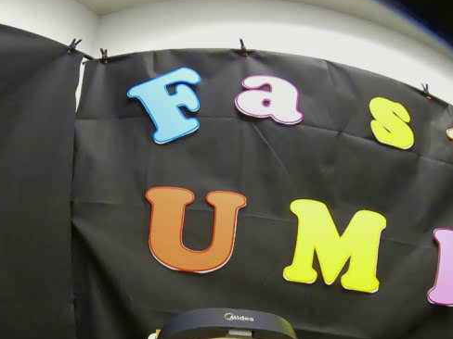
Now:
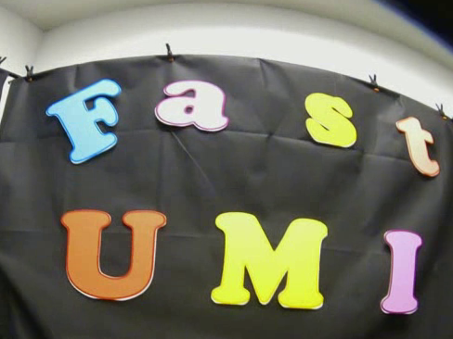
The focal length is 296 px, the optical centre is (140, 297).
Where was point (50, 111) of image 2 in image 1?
[131, 93]
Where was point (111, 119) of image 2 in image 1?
[193, 105]
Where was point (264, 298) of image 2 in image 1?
[328, 279]
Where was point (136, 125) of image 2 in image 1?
[217, 113]
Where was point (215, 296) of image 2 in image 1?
[287, 274]
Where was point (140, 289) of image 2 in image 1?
[220, 263]
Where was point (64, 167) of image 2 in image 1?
[147, 146]
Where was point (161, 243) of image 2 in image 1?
[240, 222]
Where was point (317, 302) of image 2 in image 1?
[374, 286]
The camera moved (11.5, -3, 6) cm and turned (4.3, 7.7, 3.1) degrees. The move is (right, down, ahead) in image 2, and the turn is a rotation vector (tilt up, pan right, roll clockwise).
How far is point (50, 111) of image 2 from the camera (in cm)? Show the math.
Match in image 1: (131, 93)
Lens distortion: too large to triangulate
Depth by eye ~ 78.1 cm
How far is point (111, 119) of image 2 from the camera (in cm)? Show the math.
Match in image 1: (193, 105)
Lens distortion: too large to triangulate
Depth by eye ~ 75.6 cm
